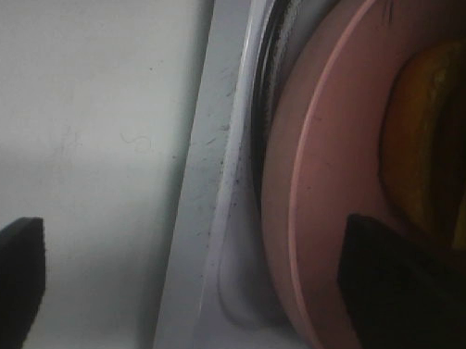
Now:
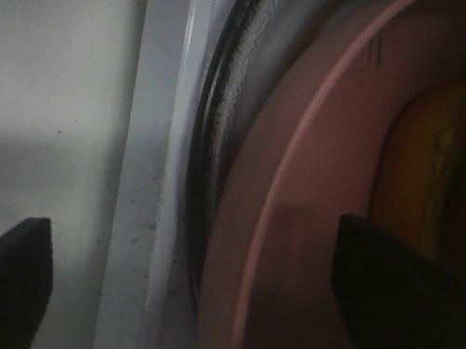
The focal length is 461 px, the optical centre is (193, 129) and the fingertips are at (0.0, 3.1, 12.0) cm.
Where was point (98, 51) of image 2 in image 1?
[179, 10]
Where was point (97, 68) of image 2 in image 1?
[177, 23]
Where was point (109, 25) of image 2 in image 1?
out of view
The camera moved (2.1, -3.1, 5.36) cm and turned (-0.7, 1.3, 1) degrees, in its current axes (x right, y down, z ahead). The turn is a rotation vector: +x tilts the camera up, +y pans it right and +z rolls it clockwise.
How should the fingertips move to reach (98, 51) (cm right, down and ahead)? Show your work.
In image 1: (179, 10)
Lens distortion: small
Corrected for the turn = (179, 10) rotated by (0.7, -1.3, -1) degrees = (166, 4)
Disparity in x = 166 - 98 = 68 px
Pixels from centre = 166 - 193 = -27 px
Depth = (focal length * move right - pixels from centre * move ahead) / disparity = (461 * 2.1 - (-27) * 5.36) / 68 = (968.1 - (-144.72)) / 68 = 1112.82 / 68 = 16.4 cm
Right of the camera = (x - centre x) * depth / focal length = (98 - 193) * 16.4 / 461 = -3.4 cm
Down from the camera = (y - centre y) * depth / focal length = (51 - 129) * 16.4 / 461 = -2.8 cm
Offset = (right, down, depth) - fingertips = (-3.4, -2.8, 16.4) - (0.0, 3.1, 12.0) = (-3.4, -5.9, 4.4) cm
Is that point where the fingertips would close? no
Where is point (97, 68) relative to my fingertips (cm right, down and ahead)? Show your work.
In image 1: (177, 23)
Lens distortion: small
Corrected for the turn = (177, 23) rotated by (0.7, -1.3, -1) degrees = (165, 17)
Disparity in x = 165 - 97 = 68 px
Pixels from centre = 165 - 193 = -28 px
Depth = (focal length * move right - pixels from centre * move ahead) / disparity = (461 * 2.1 - (-28) * 5.36) / 68 = (968.1 - (-150.08)) / 68 = 1118.18 / 68 = 16.4 cm
Right of the camera = (x - centre x) * depth / focal length = (97 - 193) * 16.4 / 461 = -3.4 cm
Down from the camera = (y - centre y) * depth / focal length = (68 - 129) * 16.4 / 461 = -2.2 cm
Offset = (right, down, depth) - fingertips = (-3.4, -2.2, 16.4) - (0.0, 3.1, 12.0) = (-3.4, -5.3, 4.4) cm
Is that point where the fingertips would close? no
